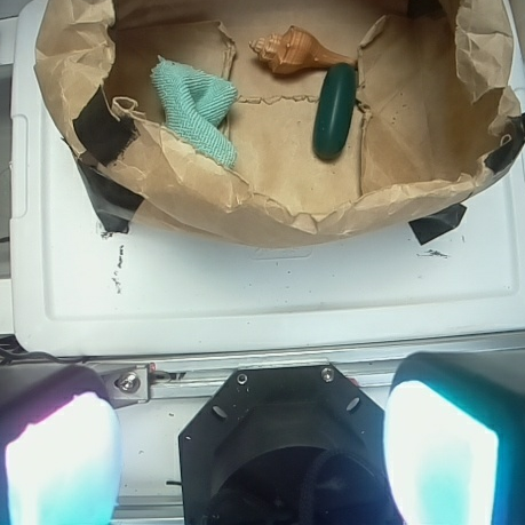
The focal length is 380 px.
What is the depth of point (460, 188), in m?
0.15
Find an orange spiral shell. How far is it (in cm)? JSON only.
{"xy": [295, 52], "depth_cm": 26.5}
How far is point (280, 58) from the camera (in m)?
0.27
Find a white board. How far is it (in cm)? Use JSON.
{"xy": [279, 285], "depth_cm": 27.7}
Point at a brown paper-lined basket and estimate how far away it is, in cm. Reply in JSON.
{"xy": [268, 211], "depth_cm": 15.5}
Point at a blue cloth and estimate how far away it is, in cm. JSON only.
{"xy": [195, 105], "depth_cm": 23.8}
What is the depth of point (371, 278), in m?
0.28
